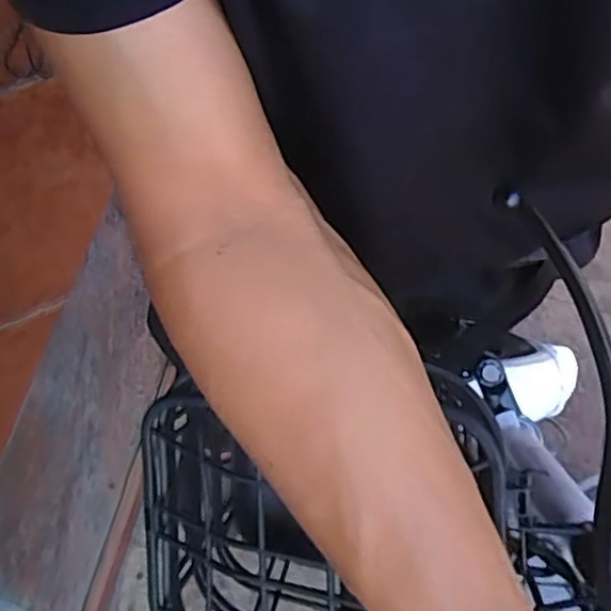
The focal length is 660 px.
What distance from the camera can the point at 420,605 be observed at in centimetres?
25.8

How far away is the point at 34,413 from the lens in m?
1.064

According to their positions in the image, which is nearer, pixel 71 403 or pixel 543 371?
pixel 543 371

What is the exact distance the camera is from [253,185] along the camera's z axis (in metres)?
0.254

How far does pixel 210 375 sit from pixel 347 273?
6.6 cm

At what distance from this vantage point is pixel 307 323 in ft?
0.850

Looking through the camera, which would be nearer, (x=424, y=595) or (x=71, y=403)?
(x=424, y=595)

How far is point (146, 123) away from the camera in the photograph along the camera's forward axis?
0.727 ft

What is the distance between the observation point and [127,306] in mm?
1139

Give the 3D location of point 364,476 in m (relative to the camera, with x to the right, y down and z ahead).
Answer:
(0.018, 0.056, 0.258)

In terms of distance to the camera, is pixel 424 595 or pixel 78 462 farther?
pixel 78 462

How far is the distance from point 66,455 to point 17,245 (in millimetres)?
370

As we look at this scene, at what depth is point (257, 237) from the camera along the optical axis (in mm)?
258

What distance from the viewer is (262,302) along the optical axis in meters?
0.256

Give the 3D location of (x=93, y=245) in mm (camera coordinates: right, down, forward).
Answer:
(-378, -107, 1141)

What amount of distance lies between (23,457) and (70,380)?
12.6 cm

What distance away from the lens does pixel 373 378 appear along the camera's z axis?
265mm

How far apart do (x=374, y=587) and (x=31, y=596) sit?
91.1cm

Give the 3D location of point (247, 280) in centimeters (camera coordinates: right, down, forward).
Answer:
(-2.3, -1.1, 25.6)

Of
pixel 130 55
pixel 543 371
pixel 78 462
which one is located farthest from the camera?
pixel 78 462

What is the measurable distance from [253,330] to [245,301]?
1.1 centimetres

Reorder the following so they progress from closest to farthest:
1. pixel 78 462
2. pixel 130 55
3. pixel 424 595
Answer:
pixel 130 55 < pixel 424 595 < pixel 78 462

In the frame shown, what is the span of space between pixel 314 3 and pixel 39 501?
39.28 inches
